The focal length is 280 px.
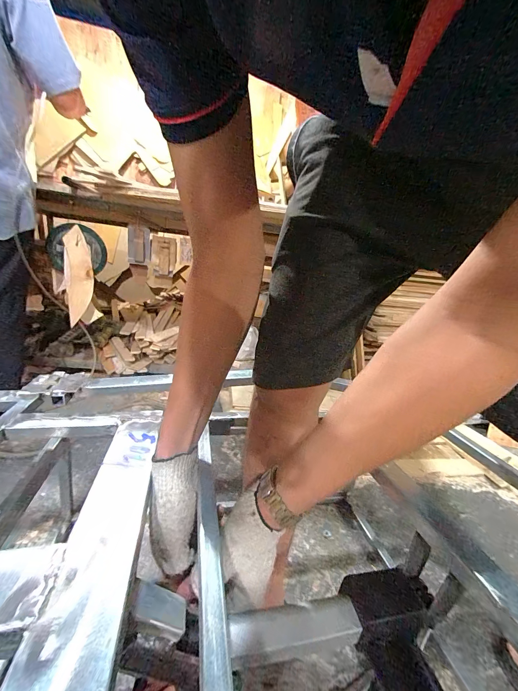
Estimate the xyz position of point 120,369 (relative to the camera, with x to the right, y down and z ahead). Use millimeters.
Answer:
(-543, 96, 1090)

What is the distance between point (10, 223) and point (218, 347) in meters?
0.84

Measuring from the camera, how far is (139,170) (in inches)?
77.15

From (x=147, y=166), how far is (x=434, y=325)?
7.701 feet

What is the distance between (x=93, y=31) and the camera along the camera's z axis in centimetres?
164.8

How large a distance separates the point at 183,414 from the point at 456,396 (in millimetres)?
269

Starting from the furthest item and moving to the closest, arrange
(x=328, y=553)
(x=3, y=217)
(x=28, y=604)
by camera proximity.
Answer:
1. (x=3, y=217)
2. (x=328, y=553)
3. (x=28, y=604)

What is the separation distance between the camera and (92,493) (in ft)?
0.95

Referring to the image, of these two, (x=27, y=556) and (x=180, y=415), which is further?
(x=180, y=415)

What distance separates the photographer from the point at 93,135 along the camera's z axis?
181.5 centimetres

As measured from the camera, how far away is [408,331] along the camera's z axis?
0.772ft

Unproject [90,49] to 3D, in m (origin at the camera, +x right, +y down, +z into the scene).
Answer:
(-0.993, -1.740, 1.638)

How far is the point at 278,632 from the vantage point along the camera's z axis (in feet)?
0.88

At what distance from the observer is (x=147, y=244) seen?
41.49 inches

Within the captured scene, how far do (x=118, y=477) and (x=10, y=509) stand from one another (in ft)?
0.77

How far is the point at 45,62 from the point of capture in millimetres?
665

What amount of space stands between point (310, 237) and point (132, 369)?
3.207ft

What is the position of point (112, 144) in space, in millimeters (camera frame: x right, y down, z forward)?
(-985, -1354, 1876)

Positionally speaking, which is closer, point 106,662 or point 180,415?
point 106,662

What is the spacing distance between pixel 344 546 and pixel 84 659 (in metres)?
0.64

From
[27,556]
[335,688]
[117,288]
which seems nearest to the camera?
[27,556]

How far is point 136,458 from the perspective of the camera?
339 millimetres

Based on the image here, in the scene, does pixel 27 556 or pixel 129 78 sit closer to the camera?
pixel 27 556
